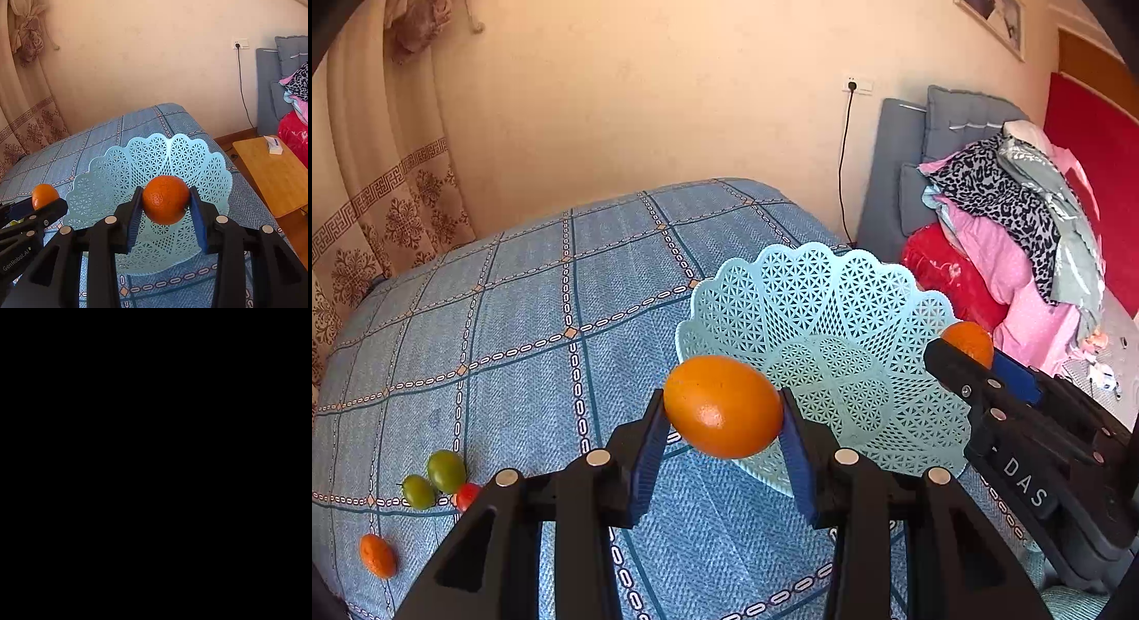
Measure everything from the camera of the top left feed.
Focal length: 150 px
Prompt: distance from camera to the basket seen at (116, 169), in centimeters? Reply in plain English.
Response: Around 25.9 cm.

Prompt: Depth of the point at (235, 116) minus depth of the point at (275, 189), in centimeters? Reply in plain English.
Response: It's 66.6 cm deeper.

Prompt: Is the mandarin seen at (165, 200) more than 7.4 cm from where the picture was taken? (Y/N)
Response: Y

Prompt: Say whether the point at (50, 176) sits closer to the lens than the point at (157, 59) does. (Y/N)
Response: Y

Prompt: If you measured straight from the mandarin seen at (165, 200) to the basket seen at (116, 169) with a ruler, what would you get, in centimeters? Reply in plain English.
Response: ~17.6 cm

Prompt: The point at (94, 107) — depth, in centimeters? Reply in plain English.
Response: It's roughly 108.6 cm from the lens.

Prompt: nearer the camera? the point at (77, 106) or the point at (121, 218)
Reply in plain English.
Response: Looks like the point at (121, 218).

